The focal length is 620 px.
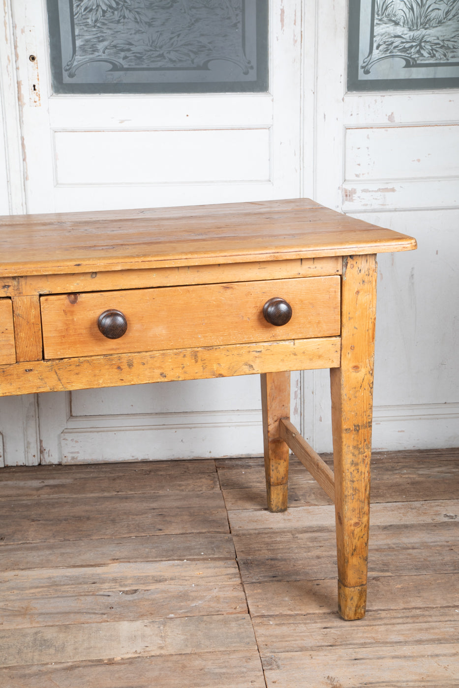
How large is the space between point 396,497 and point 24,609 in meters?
1.19

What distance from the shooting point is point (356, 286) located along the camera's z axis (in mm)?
1302

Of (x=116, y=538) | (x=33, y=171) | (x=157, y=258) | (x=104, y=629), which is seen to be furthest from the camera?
(x=33, y=171)

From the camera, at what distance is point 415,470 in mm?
2260

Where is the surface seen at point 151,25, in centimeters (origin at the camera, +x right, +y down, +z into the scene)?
(-27, -108, 210)

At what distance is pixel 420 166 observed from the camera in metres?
2.25

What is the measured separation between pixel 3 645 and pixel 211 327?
874 mm

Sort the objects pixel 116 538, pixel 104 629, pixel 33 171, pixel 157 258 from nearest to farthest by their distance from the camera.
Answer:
pixel 157 258 < pixel 104 629 < pixel 116 538 < pixel 33 171

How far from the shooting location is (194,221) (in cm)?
159

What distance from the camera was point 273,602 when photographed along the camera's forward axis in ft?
5.03

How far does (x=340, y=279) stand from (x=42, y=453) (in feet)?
5.01

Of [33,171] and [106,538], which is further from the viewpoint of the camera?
[33,171]

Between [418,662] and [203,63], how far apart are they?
191cm

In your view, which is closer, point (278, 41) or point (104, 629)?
point (104, 629)

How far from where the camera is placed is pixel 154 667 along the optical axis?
1332 millimetres

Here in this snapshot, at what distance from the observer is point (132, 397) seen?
7.74 ft

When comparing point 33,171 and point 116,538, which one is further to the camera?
point 33,171

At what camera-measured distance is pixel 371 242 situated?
49.0 inches

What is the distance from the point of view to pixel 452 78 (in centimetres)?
221

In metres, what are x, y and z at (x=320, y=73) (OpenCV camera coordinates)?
(0.32, -0.95, 2.17)

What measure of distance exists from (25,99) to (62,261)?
123cm

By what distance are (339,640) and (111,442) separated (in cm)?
123

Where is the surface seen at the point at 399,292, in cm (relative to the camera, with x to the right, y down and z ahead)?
(64, -20, 234)
